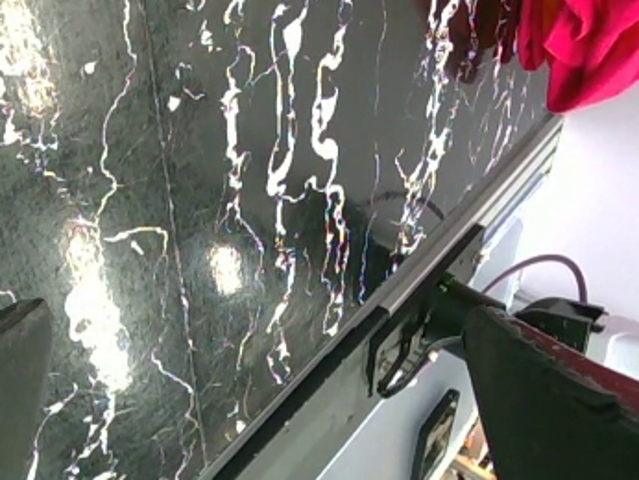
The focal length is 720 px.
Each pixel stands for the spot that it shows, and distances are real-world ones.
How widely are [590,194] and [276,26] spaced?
26.25 inches

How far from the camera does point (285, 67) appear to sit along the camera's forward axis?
34.5cm

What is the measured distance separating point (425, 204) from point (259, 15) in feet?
1.00

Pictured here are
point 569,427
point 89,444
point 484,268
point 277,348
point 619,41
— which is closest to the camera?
point 569,427

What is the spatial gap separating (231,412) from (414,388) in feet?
1.19

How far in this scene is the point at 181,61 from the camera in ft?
0.93

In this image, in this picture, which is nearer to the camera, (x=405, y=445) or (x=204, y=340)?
(x=204, y=340)

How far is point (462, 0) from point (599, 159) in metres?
0.45

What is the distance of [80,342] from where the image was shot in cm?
30.2

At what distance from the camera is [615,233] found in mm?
905

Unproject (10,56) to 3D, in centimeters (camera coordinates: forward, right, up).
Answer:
(21.8, -9.7, 5.8)

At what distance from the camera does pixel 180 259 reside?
13.31 inches

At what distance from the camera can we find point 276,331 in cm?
45.6

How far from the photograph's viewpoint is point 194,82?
0.969 ft

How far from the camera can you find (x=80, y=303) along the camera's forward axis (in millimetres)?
292

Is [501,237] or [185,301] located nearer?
[185,301]

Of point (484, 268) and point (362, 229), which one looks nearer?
point (362, 229)

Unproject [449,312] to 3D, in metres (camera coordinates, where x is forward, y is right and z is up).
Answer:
(0.658, 0.116, -0.065)

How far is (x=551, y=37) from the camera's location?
54.6cm

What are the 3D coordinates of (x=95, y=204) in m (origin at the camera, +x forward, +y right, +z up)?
(0.276, -0.088, 0.014)

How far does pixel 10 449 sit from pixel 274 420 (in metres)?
0.40

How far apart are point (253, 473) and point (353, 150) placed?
242 millimetres

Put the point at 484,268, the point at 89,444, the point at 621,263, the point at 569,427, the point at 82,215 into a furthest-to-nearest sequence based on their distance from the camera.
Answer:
the point at 621,263 > the point at 484,268 > the point at 89,444 > the point at 82,215 > the point at 569,427
